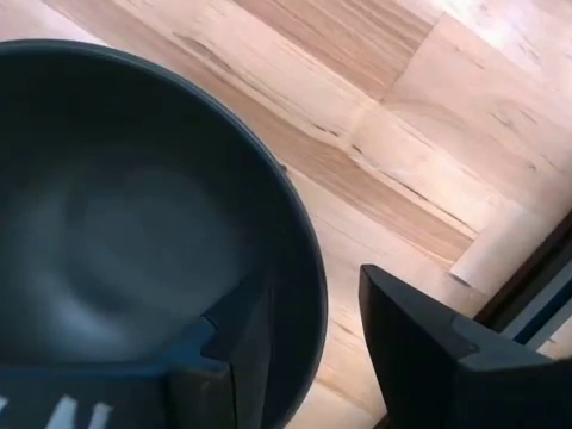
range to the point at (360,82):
6.5in.
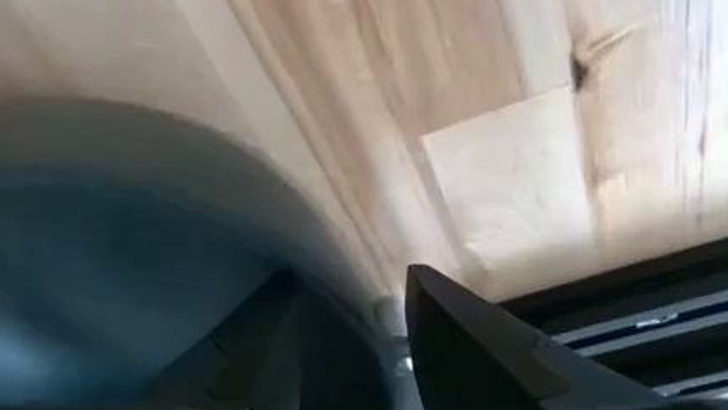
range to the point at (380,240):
7.6in.
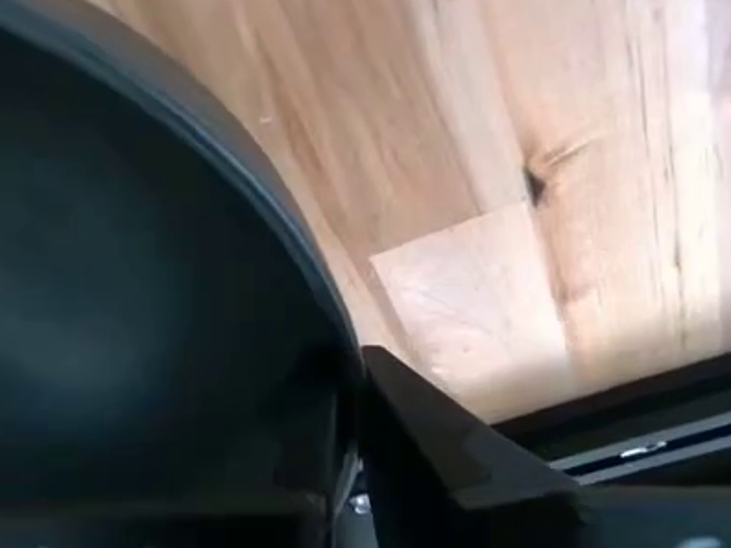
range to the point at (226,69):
5.2in.
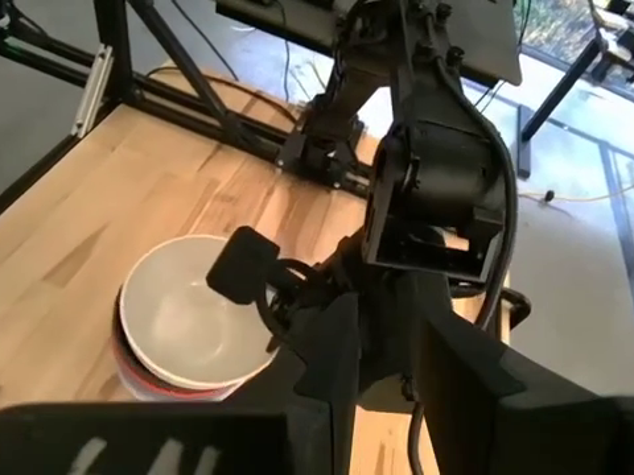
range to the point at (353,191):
31.7in.
